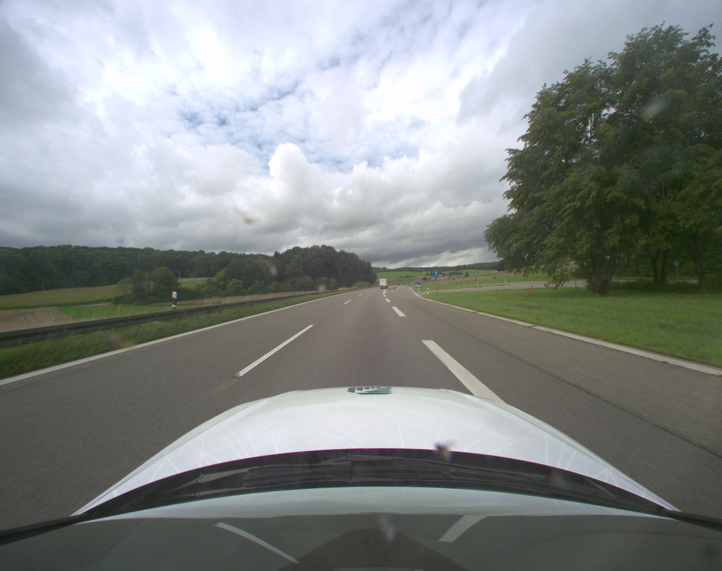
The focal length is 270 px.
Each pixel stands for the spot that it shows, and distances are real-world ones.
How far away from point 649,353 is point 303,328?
898 centimetres

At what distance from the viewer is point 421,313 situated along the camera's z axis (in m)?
14.3

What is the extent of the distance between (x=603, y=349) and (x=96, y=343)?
11.7 metres

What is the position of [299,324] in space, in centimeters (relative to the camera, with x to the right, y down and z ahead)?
(-263, 157, 1067)

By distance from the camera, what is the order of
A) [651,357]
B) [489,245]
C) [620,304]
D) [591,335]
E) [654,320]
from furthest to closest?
1. [489,245]
2. [620,304]
3. [654,320]
4. [591,335]
5. [651,357]

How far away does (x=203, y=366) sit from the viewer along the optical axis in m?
5.04

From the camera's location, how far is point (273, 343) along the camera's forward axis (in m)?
7.10

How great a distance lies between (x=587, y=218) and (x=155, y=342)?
2579 cm

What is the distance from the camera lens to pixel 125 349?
6.69 m

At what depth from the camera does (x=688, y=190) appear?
14.5 meters

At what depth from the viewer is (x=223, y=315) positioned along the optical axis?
39.4 ft

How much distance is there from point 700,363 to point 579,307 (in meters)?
7.62

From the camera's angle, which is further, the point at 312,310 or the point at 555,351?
the point at 312,310

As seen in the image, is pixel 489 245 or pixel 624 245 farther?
pixel 489 245

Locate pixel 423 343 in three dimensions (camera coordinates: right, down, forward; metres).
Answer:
(1.47, 1.50, 6.90)

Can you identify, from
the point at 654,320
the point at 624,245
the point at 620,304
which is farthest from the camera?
the point at 624,245

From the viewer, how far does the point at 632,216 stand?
16121 millimetres

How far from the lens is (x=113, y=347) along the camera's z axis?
678 cm

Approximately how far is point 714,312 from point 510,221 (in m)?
15.8

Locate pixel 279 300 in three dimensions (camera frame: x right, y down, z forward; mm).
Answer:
(-6822, 1322, 21285)

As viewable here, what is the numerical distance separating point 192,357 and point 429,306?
15.1 metres

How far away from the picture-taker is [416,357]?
18.6 feet
